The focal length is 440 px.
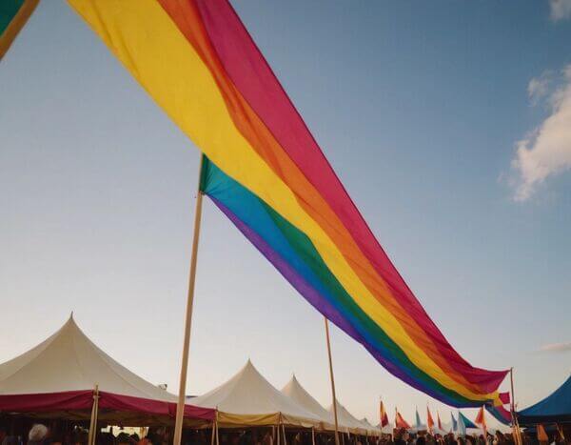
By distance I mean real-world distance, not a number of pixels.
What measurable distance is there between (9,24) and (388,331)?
647 centimetres

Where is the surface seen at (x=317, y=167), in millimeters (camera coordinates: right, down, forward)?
(279, -482, 3842)

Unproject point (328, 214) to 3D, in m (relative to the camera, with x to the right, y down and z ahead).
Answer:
(0.41, -0.07, 4.17)

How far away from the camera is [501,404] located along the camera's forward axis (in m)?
13.3

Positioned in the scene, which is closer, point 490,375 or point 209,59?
point 209,59

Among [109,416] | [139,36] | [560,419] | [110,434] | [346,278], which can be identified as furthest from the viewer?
[560,419]

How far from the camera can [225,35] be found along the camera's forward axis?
2.72m

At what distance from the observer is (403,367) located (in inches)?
356

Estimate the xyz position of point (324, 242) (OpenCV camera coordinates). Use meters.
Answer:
(0.41, 0.21, 4.57)

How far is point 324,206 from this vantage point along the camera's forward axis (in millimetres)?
4090

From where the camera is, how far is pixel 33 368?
9.21 meters

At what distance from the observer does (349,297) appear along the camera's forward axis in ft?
21.0

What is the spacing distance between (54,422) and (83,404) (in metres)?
5.71

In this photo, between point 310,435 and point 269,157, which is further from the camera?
point 310,435

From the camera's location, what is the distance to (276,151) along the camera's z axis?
354 centimetres

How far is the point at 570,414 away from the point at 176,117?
19.8m

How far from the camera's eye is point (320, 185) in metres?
3.97

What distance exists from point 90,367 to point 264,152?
8.51 meters

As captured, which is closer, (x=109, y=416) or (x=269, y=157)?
(x=269, y=157)

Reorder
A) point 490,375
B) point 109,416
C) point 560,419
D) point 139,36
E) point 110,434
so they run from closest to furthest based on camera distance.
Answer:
point 139,36 → point 490,375 → point 109,416 → point 110,434 → point 560,419

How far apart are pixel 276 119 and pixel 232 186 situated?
145 cm

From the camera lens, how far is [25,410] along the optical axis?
782 cm

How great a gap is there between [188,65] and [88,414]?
1077 cm
